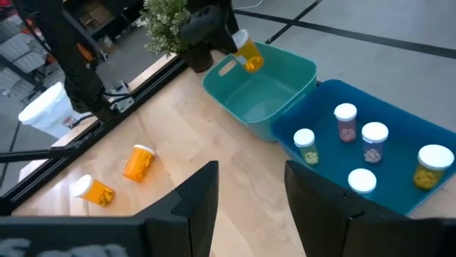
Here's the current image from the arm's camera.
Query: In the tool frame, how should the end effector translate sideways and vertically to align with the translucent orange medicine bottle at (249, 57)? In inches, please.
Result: right 1.1 / up 1.3
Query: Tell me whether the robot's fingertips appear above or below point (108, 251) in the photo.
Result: above
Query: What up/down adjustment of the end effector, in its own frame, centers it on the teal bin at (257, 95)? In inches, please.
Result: down 1.8
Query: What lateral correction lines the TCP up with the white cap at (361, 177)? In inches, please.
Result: right 5.1
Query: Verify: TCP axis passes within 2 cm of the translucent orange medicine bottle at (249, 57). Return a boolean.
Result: false
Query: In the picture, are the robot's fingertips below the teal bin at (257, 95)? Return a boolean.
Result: true
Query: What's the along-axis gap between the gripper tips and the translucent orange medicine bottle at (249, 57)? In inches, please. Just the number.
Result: 13.4
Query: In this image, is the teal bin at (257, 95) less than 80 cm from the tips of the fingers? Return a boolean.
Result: true
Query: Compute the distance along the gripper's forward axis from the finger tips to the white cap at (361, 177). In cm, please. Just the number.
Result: 11.3
